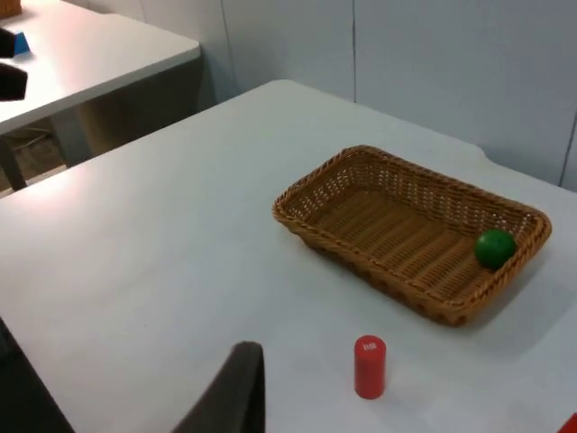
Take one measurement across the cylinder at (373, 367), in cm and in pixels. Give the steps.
Real size ≈ 2.8 cm
Edge pixels: (354, 367), (385, 367)
Size in pixels = 385 - 354 = 31 px
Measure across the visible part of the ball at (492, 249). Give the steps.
Real size ≈ 4.5 cm
Edge pixels: (480, 262), (509, 233)
Size in pixels = √((509 - 480)² + (262 - 233)²) = 41 px
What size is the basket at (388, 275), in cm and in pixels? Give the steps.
Real size ≈ 30.2 cm
Edge pixels: (286, 188), (515, 276)
Size in pixels = √((515 - 286)² + (276 - 188)²) = 245 px
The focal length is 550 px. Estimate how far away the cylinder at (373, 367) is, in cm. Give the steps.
Distance = focal length × real size / size in pixels = 550 × 2.8 / 31 = 49.7 cm
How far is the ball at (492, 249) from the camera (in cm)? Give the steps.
Distance = focal length × real size / size in pixels = 550 × 4.5 / 41 = 60.4 cm
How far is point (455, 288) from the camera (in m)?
0.615
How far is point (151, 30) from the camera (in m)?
1.520
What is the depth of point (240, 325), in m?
0.618
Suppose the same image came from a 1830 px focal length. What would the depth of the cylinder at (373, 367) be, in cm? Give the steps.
Distance = focal length × real size / size in pixels = 1830 × 2.8 / 31 = 165.3 cm
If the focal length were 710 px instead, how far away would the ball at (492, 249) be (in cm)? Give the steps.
Distance = focal length × real size / size in pixels = 710 × 4.5 / 41 = 77.9 cm
